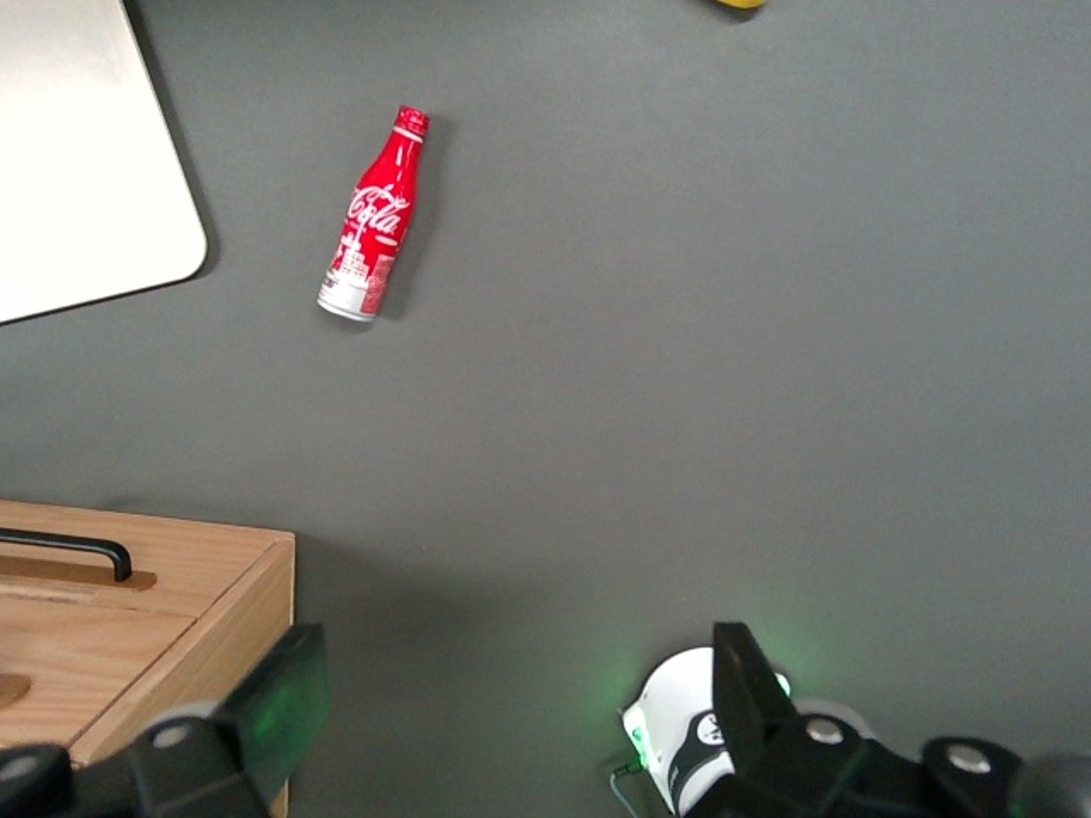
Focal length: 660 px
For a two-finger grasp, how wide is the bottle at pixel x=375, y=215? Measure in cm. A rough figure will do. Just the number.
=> 5
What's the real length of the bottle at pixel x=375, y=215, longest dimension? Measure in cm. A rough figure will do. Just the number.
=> 19
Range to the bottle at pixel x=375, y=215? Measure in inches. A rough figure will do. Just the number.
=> 22
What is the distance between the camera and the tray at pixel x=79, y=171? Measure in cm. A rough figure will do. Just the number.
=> 59
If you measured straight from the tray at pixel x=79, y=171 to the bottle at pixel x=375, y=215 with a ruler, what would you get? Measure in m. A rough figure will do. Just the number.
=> 0.28
